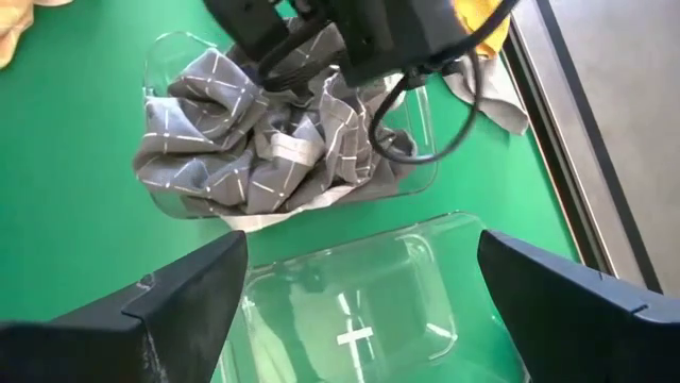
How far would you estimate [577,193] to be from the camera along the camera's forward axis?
18.55 inches

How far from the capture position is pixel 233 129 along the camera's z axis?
0.29 m

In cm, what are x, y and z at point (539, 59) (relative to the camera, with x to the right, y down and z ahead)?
(95.8, -63.3, 163.0)

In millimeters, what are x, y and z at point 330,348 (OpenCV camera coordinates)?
(-8, 175, 385)

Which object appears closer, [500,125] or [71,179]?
[71,179]

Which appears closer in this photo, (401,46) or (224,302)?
(224,302)

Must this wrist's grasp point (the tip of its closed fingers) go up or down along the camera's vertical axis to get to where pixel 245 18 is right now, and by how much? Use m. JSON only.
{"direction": "up", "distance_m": 0.140}

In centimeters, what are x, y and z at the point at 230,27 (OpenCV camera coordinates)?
(-7.7, -11.7, 24.4)

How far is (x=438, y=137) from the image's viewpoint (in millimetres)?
464

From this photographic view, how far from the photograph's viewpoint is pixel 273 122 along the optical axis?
0.30 meters

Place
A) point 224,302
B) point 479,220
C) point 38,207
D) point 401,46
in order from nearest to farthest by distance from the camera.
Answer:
point 224,302, point 401,46, point 38,207, point 479,220

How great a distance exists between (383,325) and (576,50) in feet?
6.26

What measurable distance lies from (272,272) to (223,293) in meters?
0.31

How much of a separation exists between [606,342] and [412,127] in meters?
0.41

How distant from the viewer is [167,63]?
0.42 m

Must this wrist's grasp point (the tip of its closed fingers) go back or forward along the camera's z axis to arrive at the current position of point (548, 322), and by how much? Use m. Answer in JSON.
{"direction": "back", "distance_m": 0.031}

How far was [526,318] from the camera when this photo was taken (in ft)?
0.28

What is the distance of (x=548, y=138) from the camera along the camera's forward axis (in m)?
0.48

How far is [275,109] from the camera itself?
30.5cm

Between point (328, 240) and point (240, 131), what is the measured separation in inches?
6.90

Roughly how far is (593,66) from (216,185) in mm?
2048

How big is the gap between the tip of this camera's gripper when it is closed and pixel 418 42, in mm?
105

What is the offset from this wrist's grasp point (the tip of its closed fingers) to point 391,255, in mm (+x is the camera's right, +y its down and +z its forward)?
(54, 59, 310)

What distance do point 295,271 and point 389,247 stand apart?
116mm

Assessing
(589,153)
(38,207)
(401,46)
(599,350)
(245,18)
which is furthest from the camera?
(589,153)

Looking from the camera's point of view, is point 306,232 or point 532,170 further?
point 532,170

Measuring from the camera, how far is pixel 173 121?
0.28 m
